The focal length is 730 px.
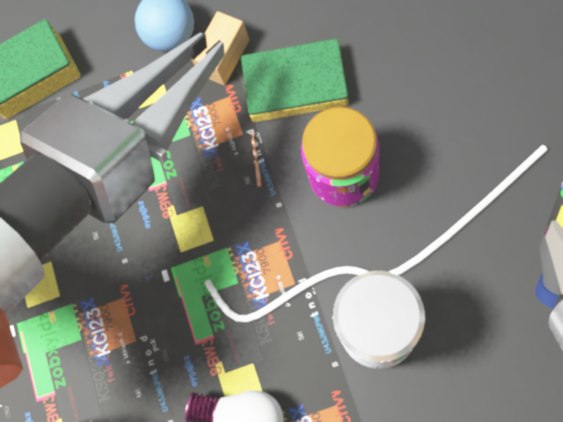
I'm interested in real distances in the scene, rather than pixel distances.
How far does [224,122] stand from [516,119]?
0.901 ft

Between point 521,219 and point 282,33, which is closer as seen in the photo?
point 521,219

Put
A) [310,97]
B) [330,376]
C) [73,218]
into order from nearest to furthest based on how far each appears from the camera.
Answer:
[73,218]
[330,376]
[310,97]

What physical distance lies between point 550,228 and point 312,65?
28.4 cm

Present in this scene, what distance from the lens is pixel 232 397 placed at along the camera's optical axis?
61.4cm

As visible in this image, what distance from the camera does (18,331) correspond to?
0.687 m

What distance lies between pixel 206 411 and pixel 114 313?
0.135m

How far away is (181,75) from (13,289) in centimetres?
33.1

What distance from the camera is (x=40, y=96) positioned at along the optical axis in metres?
0.738

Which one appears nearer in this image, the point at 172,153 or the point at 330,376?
the point at 330,376

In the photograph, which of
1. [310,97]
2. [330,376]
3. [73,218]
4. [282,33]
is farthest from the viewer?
[282,33]

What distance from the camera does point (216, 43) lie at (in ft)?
1.980

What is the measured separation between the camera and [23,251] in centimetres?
46.6

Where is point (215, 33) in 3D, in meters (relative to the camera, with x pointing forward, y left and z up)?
(0.696, 0.062, 0.168)

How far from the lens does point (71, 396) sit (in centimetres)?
66.6

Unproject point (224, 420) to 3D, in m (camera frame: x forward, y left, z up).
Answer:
(0.602, 0.047, -0.172)

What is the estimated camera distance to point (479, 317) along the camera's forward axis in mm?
639

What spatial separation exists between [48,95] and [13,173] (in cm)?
27.1

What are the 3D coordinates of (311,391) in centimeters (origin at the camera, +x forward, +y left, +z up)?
(64.1, -2.6, -15.8)

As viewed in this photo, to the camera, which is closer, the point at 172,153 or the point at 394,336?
the point at 394,336

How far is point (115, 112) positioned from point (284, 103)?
7.23 inches

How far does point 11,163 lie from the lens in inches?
28.80

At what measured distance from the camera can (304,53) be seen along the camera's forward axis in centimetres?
69.5
